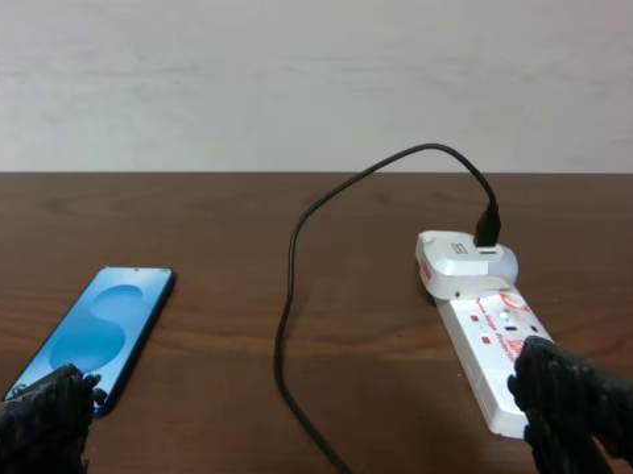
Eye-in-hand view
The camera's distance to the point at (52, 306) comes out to 0.355 m.
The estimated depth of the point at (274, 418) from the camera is 0.274 m.
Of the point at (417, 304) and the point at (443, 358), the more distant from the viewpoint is the point at (417, 304).
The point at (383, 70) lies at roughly 0.545 m from the camera.
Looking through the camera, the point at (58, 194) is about 0.534 m away.
